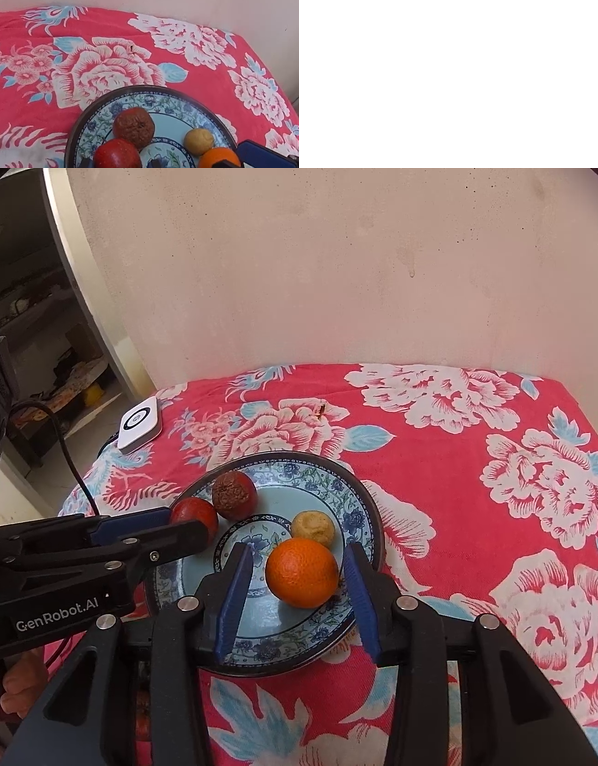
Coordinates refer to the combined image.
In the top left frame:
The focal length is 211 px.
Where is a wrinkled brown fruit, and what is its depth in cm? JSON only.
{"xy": [134, 126], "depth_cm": 14.0}
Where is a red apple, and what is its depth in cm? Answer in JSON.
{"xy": [117, 162], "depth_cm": 12.1}
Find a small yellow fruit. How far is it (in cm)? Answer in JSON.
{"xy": [198, 141], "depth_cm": 15.6}
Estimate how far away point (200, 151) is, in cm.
15.7
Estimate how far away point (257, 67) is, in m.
0.305
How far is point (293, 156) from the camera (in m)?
0.119
